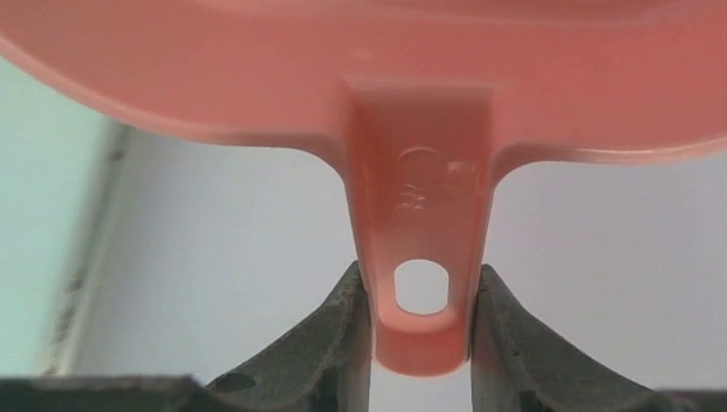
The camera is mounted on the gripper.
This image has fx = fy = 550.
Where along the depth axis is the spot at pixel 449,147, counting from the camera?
The camera is 104 mm from the spot at pixel 449,147.
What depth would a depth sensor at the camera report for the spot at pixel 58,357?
459 mm.
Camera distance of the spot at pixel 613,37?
Maybe 107 mm.
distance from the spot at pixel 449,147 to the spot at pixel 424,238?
approx 21 mm
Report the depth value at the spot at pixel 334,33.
The camera is 110 mm from the spot at pixel 334,33.
